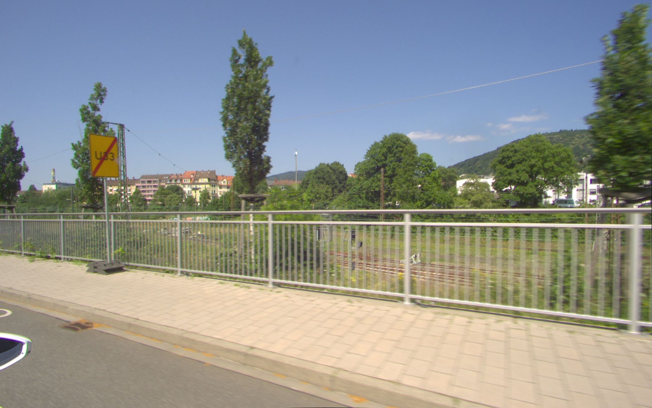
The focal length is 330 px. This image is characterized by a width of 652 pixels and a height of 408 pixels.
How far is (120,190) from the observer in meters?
31.8

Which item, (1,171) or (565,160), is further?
(565,160)

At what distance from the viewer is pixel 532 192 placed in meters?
66.6

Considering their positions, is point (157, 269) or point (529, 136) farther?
point (529, 136)

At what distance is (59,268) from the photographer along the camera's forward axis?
792 cm

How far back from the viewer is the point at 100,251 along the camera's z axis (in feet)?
28.6

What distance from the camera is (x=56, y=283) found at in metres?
6.52

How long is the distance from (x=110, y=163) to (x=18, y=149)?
1181cm

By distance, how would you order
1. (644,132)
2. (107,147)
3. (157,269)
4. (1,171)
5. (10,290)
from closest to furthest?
(644,132) < (10,290) < (107,147) < (157,269) < (1,171)

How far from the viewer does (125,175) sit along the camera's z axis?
25.0 ft

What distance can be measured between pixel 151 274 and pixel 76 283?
1.30 meters

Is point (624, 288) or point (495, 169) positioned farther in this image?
point (495, 169)

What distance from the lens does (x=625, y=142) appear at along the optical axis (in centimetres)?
442

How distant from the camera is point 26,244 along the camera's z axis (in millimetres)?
10567

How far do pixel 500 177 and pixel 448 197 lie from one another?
11215mm

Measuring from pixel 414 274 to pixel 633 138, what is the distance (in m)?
36.9

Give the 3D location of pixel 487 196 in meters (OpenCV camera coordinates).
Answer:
(36.01, -3.01, 74.38)

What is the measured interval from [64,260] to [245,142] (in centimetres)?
631

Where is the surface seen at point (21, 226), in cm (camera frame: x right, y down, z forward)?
(-979, 52, 1071)

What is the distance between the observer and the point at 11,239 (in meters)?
11.0

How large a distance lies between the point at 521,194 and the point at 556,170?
23.9 ft

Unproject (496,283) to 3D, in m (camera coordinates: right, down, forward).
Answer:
(18.06, 7.41, 35.27)

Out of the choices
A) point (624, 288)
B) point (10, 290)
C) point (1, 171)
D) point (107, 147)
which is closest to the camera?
point (624, 288)
